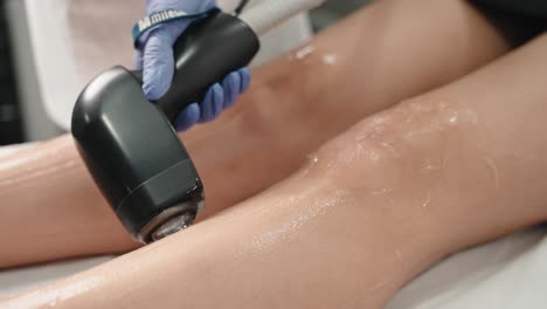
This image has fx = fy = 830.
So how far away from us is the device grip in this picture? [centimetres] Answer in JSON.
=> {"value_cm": 74.2}
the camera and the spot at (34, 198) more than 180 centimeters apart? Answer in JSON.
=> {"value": false}
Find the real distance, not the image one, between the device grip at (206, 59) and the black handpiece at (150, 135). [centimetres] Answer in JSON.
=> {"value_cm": 10.8}
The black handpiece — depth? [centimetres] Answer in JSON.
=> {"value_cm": 67.0}
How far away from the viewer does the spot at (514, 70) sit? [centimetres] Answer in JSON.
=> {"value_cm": 77.2}
